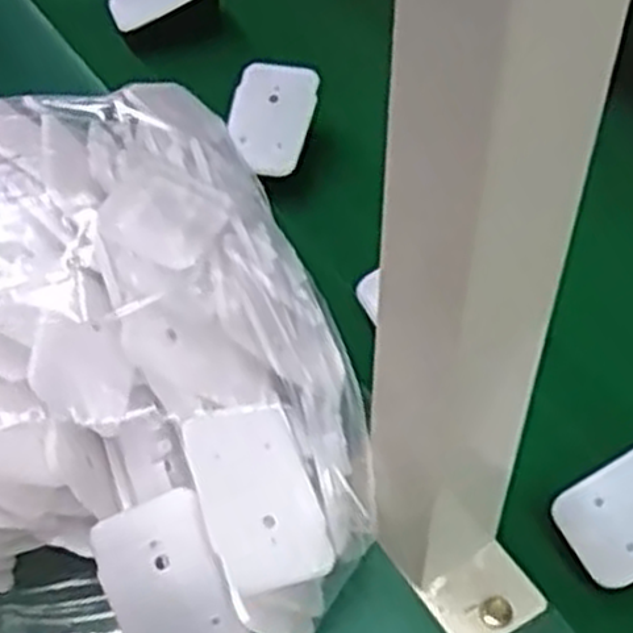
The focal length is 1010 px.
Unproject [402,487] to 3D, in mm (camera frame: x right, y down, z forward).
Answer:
(30, 61, 365)

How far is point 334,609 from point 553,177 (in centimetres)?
20.3

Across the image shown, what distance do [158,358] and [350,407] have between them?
0.268 ft

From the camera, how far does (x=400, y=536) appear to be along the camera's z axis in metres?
0.378

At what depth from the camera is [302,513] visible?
36.9 cm

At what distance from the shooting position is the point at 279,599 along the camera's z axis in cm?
35.9

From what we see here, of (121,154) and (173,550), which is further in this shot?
(121,154)

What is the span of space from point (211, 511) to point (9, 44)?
0.435m

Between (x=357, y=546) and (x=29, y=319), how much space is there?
148 mm

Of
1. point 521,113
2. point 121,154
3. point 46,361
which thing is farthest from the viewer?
point 121,154

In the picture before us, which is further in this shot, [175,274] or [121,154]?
[121,154]

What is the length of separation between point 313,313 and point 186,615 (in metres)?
0.127

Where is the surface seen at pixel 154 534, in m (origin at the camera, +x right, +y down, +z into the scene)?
(-0.059, 0.079, 0.366)

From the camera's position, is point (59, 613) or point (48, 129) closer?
point (59, 613)

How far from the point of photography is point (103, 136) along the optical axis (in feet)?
1.441

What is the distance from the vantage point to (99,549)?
363 millimetres

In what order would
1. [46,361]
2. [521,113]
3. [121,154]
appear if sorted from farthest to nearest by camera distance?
1. [121,154]
2. [46,361]
3. [521,113]

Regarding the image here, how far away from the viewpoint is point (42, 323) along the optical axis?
1.182 feet

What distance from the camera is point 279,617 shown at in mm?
364

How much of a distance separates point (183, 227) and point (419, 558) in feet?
0.508

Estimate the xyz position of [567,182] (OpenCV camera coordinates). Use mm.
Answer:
(63, -34, 258)

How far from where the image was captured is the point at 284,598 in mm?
359

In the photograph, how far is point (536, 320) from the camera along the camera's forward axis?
0.306 meters
